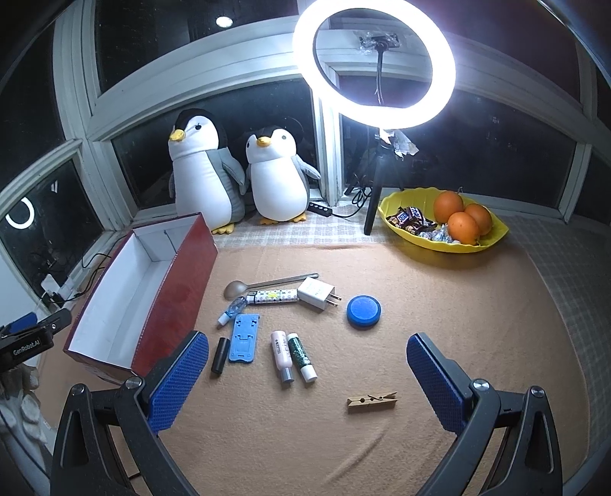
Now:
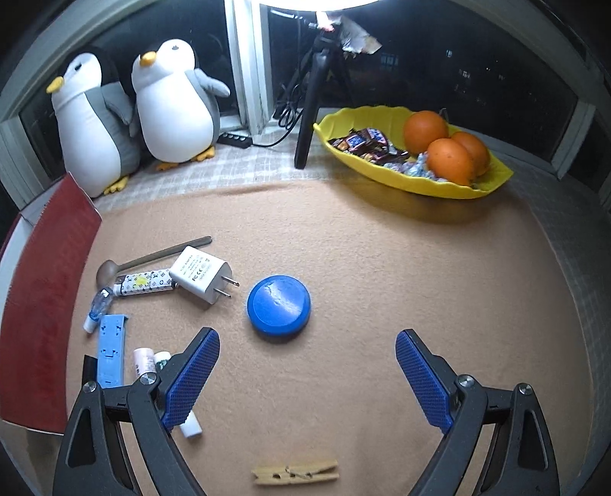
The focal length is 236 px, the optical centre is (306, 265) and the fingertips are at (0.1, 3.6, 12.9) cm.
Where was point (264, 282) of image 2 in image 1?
[355, 298]
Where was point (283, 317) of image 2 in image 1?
[367, 315]
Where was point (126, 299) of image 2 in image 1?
[257, 305]
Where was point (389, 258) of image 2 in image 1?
[422, 289]
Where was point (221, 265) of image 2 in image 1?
[332, 288]
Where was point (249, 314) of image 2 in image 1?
[347, 315]
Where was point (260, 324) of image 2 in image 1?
[355, 319]
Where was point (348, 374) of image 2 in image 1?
[401, 346]
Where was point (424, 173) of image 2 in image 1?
[444, 237]
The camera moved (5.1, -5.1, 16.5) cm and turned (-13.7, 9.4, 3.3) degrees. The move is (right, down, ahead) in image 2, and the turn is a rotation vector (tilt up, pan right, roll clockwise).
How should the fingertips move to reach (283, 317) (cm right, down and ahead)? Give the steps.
In image 1: (367, 315)
Lens distortion: small
Without the rotation = (367, 315) rotated by (13.7, -9.4, -3.3) degrees = (327, 255)
Shift in y = 255 − 317 = -62 px
Pixels from centre = 255 − 265 = -10 px
Depth = (focal length × move down − pixels from centre × move ahead) ÷ shift = (236 × (-5.1) − (-10) × 16.5) ÷ (-62) = (-1203.6 − (-165)) ÷ (-62) = -1038.6 ÷ (-62) = 16.8 cm
Right of the camera = (x − centre x) × depth ÷ focal length = (283 − 306) × 16.8 ÷ 236 = -1.6 cm
Down from the camera = (y − centre y) × depth ÷ focal length = (317 − 265) × 16.8 ÷ 236 = 3.7 cm
Offset = (right, down, depth) − fingertips = (-1.6, 3.7, 16.8) − (0.1, 3.6, 12.9) = (-1.7, 0.1, 3.9) cm
Would closing now pinch that exact spot? no
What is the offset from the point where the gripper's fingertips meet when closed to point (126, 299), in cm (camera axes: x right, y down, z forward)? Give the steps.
In image 1: (257, 305)
Lens distortion: too large to triangulate
Depth ≈ 19.4 cm
Right of the camera ≈ -19.0 cm
Down from the camera ≈ 3.6 cm
Offset = (right, down, depth) − fingertips = (-19.0, 3.6, 19.4) − (0.1, 3.6, 12.9) = (-19.1, 0.0, 6.5) cm
Would closing now pinch that exact spot? no
